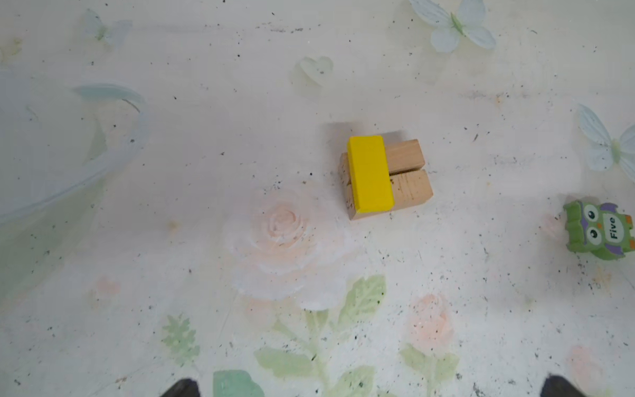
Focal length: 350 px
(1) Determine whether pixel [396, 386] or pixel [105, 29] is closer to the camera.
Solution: The nearer one is pixel [396, 386].
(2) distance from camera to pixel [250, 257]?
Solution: I'd say 12.1 inches.
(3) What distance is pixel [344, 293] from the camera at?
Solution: Pixel [344, 293] sits about 12.0 inches away.
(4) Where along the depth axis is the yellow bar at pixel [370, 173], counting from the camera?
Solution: 11.6 inches, roughly.
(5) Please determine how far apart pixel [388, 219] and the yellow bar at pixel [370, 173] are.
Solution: About 2.2 inches.
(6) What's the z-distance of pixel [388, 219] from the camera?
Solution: Looks like 12.9 inches.
